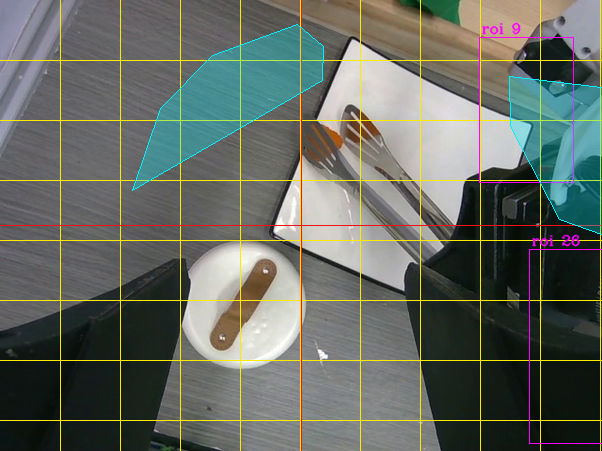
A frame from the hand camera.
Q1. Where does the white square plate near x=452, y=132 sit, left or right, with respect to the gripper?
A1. right

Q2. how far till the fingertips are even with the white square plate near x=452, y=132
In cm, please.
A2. 23.0

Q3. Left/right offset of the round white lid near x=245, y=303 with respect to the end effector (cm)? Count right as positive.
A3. -4.1

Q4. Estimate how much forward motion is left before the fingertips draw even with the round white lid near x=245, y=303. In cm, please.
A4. 5.3

